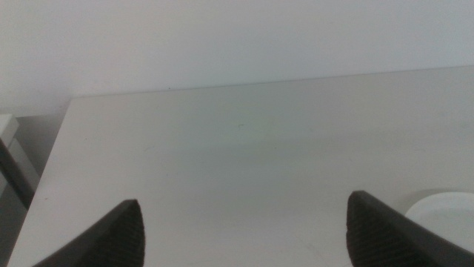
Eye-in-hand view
> how much to nudge the hand left or right for the white dish at (441, 212)
right: 254 mm
> How far into the scene is the white dish at (441, 212), counting from the camera?
423 mm
